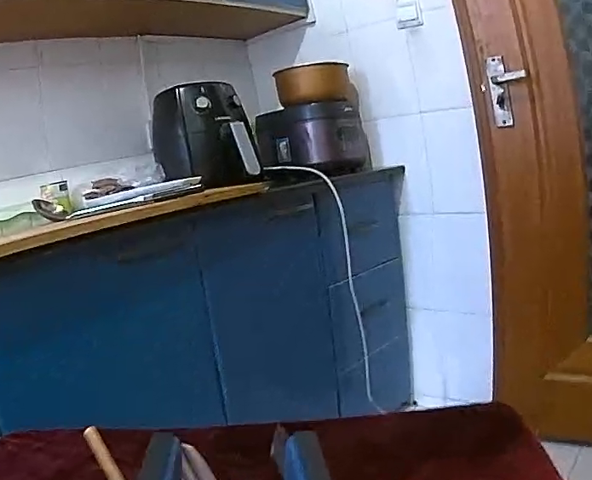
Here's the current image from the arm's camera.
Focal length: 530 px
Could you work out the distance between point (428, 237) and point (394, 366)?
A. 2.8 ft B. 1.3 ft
B

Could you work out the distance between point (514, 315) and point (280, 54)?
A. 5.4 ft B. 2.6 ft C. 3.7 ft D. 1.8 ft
C

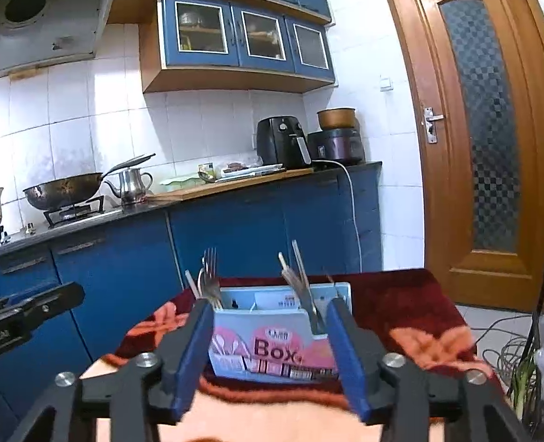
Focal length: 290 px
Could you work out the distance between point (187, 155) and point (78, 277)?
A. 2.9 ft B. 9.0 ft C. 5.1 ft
A

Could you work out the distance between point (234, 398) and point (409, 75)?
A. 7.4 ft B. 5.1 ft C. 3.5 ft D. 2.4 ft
B

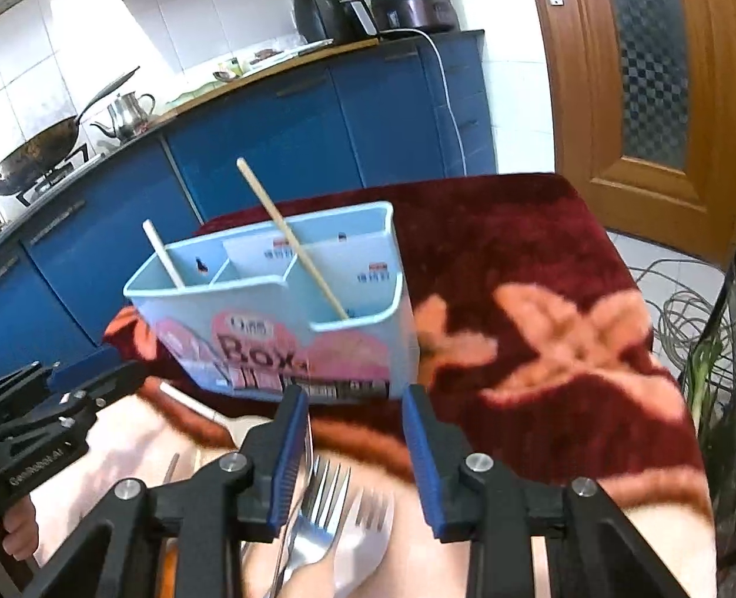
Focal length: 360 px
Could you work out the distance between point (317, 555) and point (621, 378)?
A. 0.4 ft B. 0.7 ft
B

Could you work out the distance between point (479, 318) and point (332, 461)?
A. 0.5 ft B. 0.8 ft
A

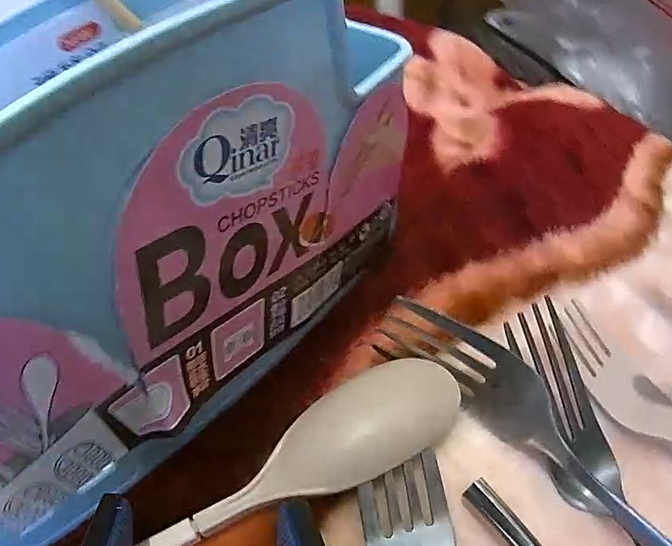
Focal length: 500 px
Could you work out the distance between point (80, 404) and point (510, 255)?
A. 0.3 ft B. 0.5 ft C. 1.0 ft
B

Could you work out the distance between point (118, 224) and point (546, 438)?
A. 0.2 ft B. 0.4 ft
B

